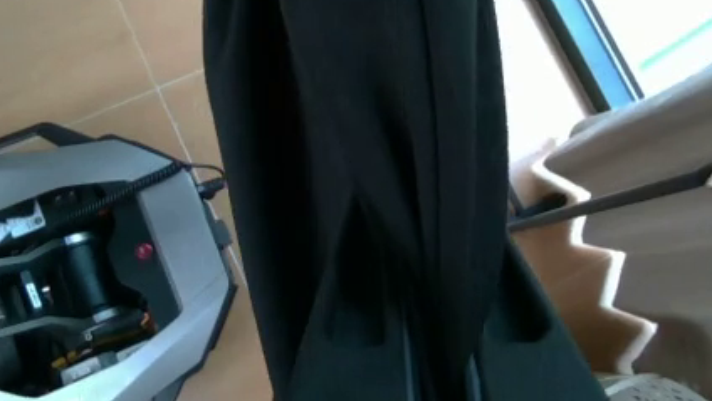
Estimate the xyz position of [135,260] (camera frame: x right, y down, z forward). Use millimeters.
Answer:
(-386, 105, 950)

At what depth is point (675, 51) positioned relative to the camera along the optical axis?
1264 mm

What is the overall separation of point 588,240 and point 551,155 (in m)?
0.226

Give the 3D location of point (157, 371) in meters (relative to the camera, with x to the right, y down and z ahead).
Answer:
(-0.347, 0.298, 0.947)

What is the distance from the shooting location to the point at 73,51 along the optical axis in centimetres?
123.7

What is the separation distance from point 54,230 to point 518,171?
1.010 m

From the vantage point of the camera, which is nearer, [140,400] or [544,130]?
[140,400]

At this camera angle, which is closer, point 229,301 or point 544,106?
point 229,301

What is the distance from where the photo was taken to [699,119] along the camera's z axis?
0.811 meters

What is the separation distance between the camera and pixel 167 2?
4.209ft

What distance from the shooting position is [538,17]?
1.370m

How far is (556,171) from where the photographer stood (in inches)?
51.09

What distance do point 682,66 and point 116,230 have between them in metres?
1.313

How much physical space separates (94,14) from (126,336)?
0.754 metres

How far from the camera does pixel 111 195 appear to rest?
0.955 meters

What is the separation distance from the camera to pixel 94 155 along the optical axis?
96.8cm

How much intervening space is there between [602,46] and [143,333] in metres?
1.225

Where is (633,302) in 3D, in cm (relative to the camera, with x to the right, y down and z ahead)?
(64.1, 23.6, 122.3)

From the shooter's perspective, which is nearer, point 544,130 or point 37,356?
point 37,356

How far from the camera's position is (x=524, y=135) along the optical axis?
1329 millimetres

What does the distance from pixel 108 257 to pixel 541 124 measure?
1016 mm
